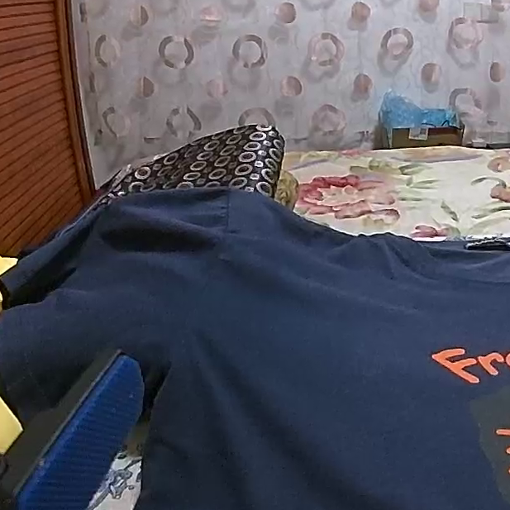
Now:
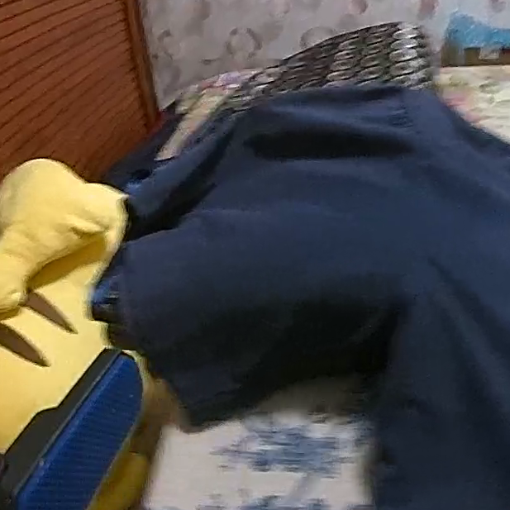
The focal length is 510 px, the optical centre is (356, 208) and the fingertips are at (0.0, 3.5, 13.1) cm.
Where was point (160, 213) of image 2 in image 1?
[24, 289]
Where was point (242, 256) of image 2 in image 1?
[72, 327]
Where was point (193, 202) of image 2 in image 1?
[58, 281]
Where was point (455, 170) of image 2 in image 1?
[255, 263]
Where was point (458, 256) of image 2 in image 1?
[234, 335]
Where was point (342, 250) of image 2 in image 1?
[135, 326]
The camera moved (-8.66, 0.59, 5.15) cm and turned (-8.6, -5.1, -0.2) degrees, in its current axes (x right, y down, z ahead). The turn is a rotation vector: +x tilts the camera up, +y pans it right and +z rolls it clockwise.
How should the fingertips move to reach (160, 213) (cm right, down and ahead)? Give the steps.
Match in image 1: (24, 289)
Lens distortion: too large to triangulate
Estimated depth ≈ 24.5 cm
Right of the camera ≈ -9.9 cm
Down from the camera ≈ 0.2 cm
Offset = (right, down, depth) − fingertips = (-9.9, 0.2, 24.5) − (0.0, 3.5, 13.1) = (-9.9, -3.3, 11.4) cm
If I closed now, would that point be between the fingertips? no
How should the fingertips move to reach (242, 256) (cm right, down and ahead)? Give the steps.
Match in image 1: (72, 327)
Lens distortion: too large to triangulate
Estimated depth ≈ 21.1 cm
Right of the camera = (x − centre x) × depth / focal length = (242 − 356) × 21.1 / 510 = -4.7 cm
Down from the camera = (y − centre y) × depth / focal length = (256 − 208) × 21.1 / 510 = 2.0 cm
Offset = (right, down, depth) − fingertips = (-4.7, 2.0, 21.1) − (0.0, 3.5, 13.1) = (-4.7, -1.5, 8.0) cm
If I closed now, would that point be between the fingertips? no
